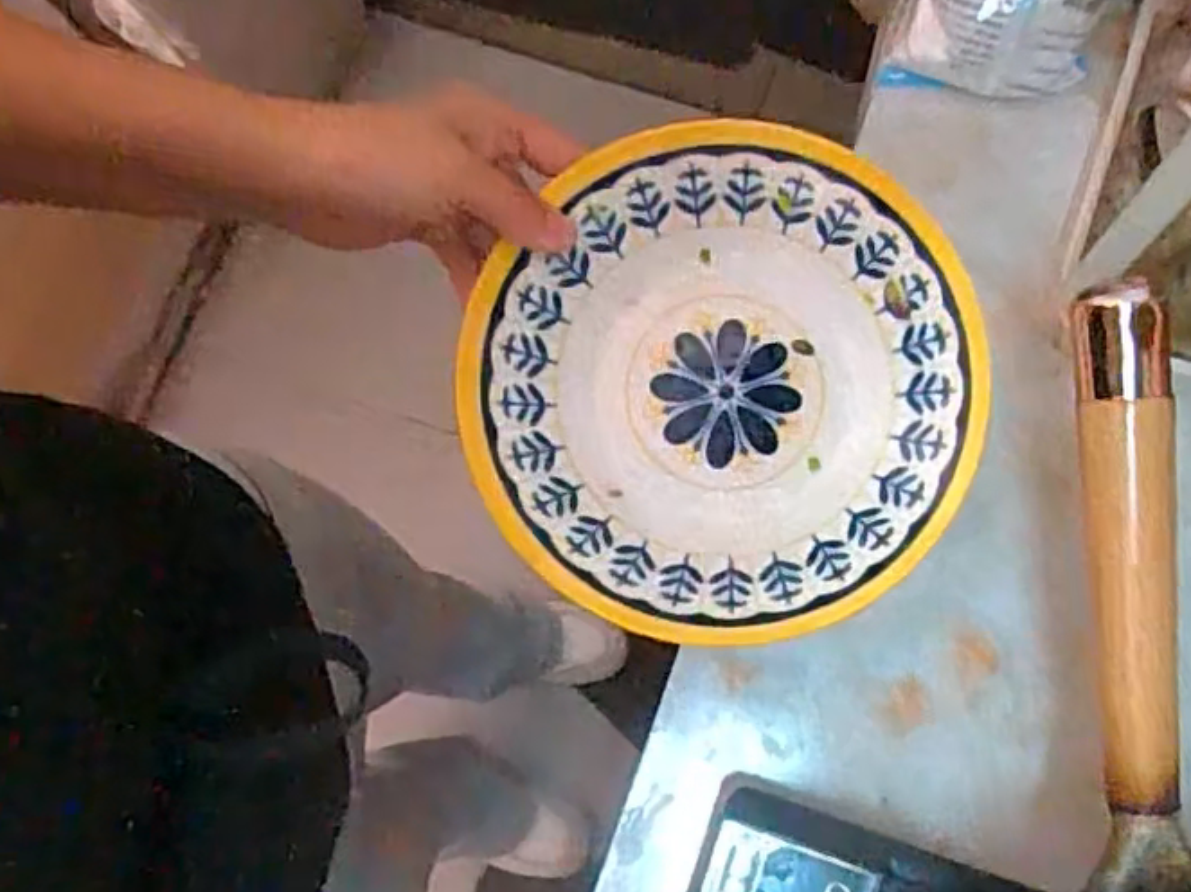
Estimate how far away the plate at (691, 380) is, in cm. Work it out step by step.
Endpoints: (452, 380), (992, 380)
Physical size ≈ 21.0 cm
Size in the image = 992 − 452 = 540 px
Focal length ≈ 1020 px
Depth = focal length × physical size / size in the image = 1020 × 21.0 / 540 = 39.7 cm
